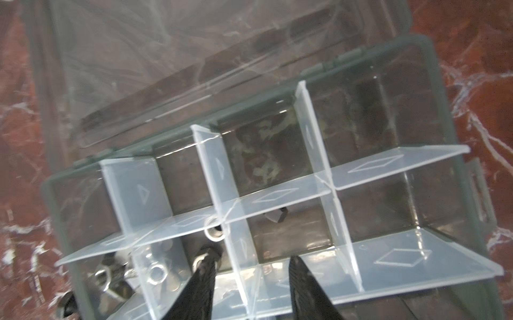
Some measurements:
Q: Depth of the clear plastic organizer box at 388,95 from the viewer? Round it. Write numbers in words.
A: fourteen centimetres
